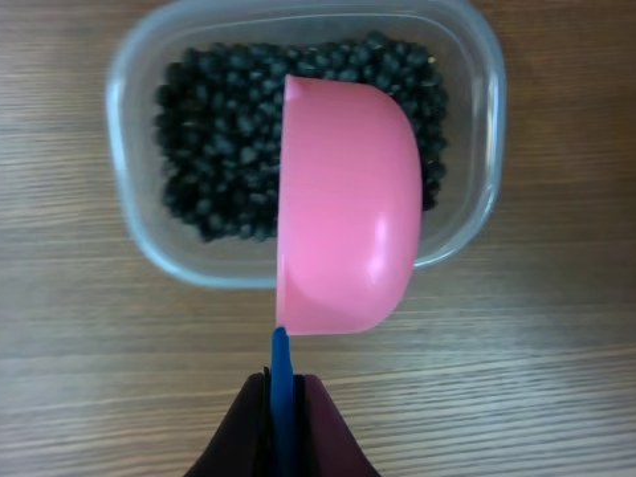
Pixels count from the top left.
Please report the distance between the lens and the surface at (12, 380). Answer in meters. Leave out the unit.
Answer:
0.255
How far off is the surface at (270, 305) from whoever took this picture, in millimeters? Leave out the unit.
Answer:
270
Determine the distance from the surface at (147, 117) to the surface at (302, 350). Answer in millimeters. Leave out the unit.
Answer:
174
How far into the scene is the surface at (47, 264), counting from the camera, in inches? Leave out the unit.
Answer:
9.5
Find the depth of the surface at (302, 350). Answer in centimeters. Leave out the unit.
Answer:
28.2
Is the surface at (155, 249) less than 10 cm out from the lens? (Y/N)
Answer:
N.
